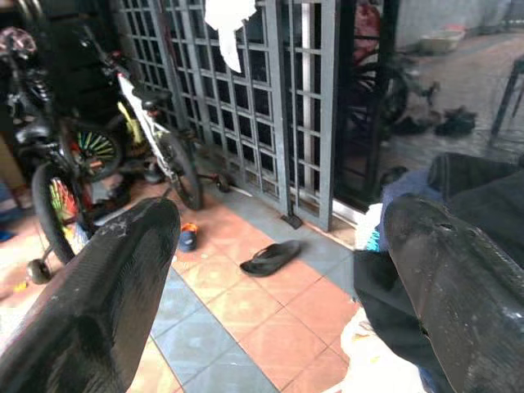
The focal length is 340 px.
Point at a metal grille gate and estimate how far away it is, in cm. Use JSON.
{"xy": [270, 90], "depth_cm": 119.7}
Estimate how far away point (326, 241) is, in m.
1.289
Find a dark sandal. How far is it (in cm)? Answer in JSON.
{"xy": [270, 256], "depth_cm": 121.4}
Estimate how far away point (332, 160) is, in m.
1.143
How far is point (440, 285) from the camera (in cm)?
7.4
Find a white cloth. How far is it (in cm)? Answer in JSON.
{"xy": [231, 21], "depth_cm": 115.9}
